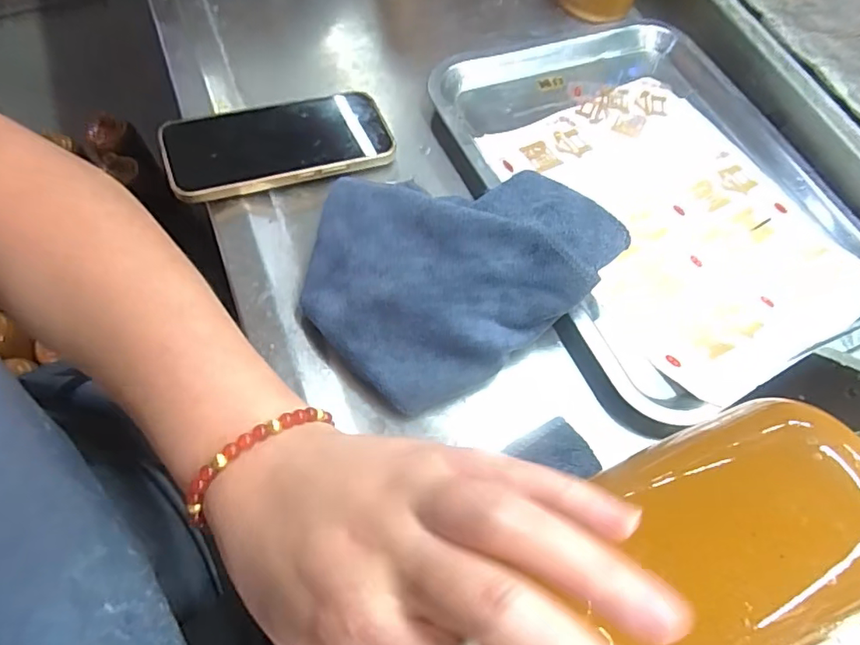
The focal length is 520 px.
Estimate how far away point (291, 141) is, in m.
0.373
